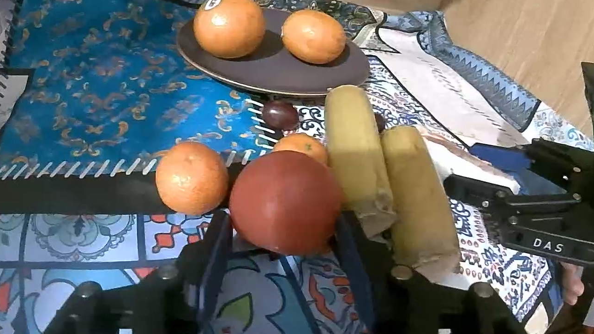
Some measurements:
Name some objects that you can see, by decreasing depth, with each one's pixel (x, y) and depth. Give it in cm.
1. patterned blue cloth: [514, 103], 32.6 cm
2. dark brown plate: [271, 69], 25.3 cm
3. orange fruit: [313, 37], 24.8 cm
4. dark red grape: [277, 114], 20.0 cm
5. orange fruit: [304, 143], 15.7 cm
6. yellow-green cylindrical object: [356, 159], 14.6 cm
7. orange fruit: [191, 178], 12.3 cm
8. yellow-green cylindrical object: [423, 233], 11.6 cm

